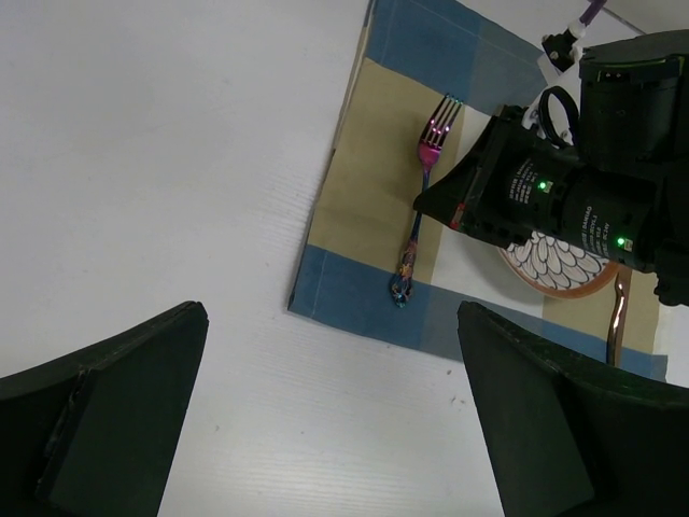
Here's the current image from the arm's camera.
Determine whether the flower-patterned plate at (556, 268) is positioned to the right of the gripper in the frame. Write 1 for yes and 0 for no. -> 1
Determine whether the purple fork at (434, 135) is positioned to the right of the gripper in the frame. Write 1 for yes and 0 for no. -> 1
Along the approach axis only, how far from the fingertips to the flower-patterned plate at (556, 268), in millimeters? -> Approx. 199 mm
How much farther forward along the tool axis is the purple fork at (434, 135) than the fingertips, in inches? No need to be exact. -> Approx. 11 in
